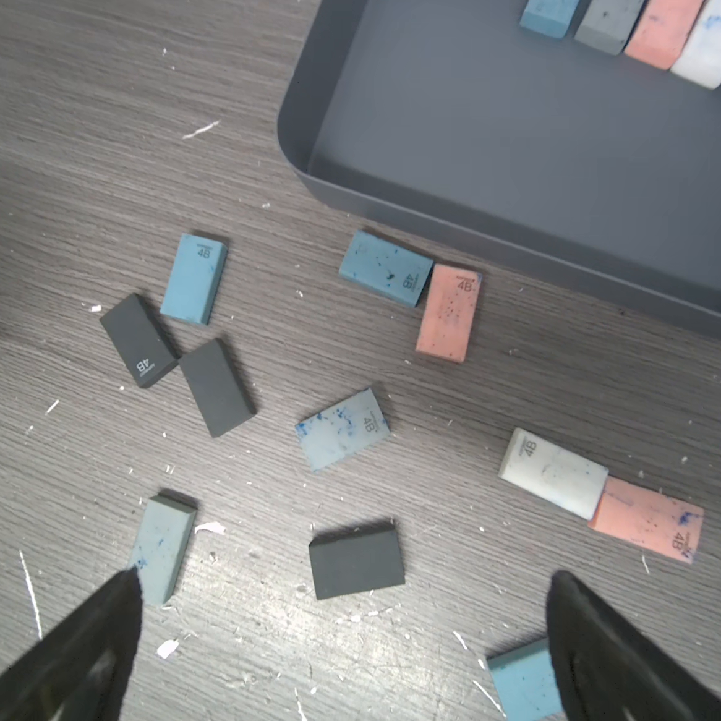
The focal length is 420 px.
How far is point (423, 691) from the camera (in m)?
0.203
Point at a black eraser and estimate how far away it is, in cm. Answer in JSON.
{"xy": [357, 562], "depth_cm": 20.5}
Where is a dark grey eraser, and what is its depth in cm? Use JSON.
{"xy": [146, 351], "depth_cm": 22.8}
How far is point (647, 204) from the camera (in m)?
0.216
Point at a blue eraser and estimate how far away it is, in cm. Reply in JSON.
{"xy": [188, 302], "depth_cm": 22.9}
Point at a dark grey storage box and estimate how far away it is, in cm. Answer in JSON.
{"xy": [629, 183], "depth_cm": 21.8}
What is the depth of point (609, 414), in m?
0.208
